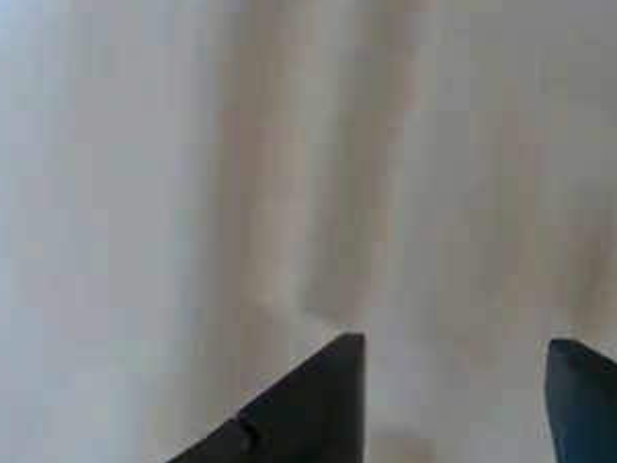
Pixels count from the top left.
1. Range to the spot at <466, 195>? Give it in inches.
Depth: 11.3 in.
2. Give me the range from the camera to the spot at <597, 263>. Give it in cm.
26.3 cm or so.
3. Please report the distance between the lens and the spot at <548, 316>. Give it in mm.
About 272 mm.
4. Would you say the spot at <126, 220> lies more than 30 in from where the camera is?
No.
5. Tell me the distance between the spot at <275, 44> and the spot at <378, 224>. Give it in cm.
About 9.9 cm.
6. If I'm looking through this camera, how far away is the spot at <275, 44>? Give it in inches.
It's roughly 12.7 in from the lens.
